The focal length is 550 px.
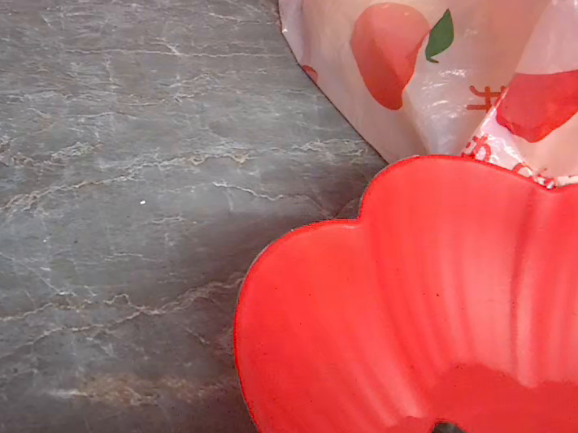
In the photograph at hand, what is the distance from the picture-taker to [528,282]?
0.26 meters

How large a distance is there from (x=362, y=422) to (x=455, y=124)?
126 mm

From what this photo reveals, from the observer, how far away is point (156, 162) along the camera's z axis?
0.886 feet

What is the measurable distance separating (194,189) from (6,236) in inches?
3.59

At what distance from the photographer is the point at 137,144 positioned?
0.28m

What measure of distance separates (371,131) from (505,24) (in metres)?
0.08

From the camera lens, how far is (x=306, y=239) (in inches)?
7.84

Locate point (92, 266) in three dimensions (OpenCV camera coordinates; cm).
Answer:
(-8.4, 2.0, 22.4)

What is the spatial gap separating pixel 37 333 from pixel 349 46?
0.21m

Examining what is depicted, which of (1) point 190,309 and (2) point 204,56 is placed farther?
(2) point 204,56

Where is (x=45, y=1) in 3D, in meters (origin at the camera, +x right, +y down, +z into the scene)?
(-0.164, -0.136, 0.332)

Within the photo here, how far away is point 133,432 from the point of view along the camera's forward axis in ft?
0.63

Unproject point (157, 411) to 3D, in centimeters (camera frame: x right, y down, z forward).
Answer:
(-4.8, 6.4, 19.8)

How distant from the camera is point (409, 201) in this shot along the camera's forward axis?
23.5 centimetres

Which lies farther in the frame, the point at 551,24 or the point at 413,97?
the point at 413,97

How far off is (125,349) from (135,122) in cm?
12.4

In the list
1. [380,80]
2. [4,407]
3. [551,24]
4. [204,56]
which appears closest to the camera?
[4,407]

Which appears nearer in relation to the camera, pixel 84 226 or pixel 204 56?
pixel 84 226

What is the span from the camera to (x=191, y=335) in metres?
0.22

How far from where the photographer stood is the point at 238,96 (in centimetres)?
32.1

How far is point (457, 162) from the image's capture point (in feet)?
0.80

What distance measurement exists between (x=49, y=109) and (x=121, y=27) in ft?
0.30

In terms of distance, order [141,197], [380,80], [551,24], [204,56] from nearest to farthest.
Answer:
[551,24]
[141,197]
[380,80]
[204,56]
